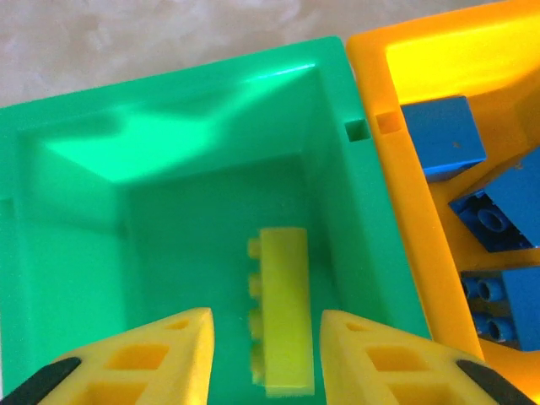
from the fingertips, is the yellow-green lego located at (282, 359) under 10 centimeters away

Yep

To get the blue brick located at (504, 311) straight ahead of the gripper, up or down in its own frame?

For pointing at the blue brick located at (504, 311), the required vertical shift in gripper coordinates is down.

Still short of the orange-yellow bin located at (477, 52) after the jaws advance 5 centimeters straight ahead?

Yep

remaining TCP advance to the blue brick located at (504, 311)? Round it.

Approx. 3 centimeters.

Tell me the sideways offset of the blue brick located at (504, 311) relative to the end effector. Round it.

For the blue brick located at (504, 311): 10 centimeters to the right.

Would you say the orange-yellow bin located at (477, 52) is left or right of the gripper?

Confirmed: right.

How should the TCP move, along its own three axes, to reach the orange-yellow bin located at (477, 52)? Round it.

In gripper coordinates, the offset from the fingertips to the orange-yellow bin located at (477, 52) is 8 centimeters to the right, 7 centimeters up and 6 centimeters forward.

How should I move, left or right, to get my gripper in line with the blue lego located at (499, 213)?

Right, no doubt.

